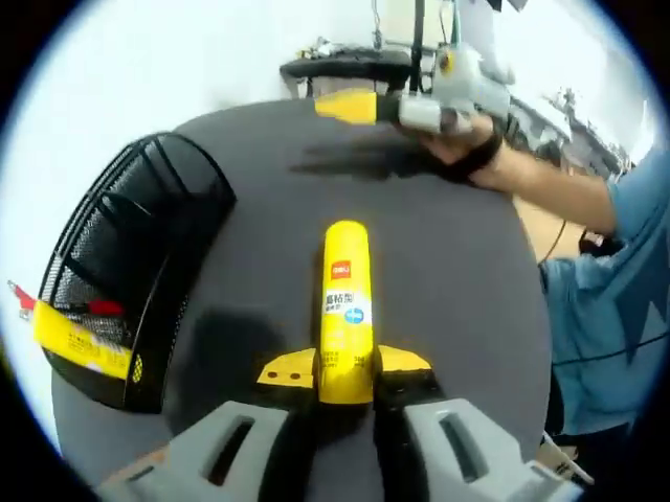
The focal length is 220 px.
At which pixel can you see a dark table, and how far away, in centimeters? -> <450, 271>, 15.5 centimeters
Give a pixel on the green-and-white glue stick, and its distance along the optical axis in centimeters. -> no green-and-white glue stick in view
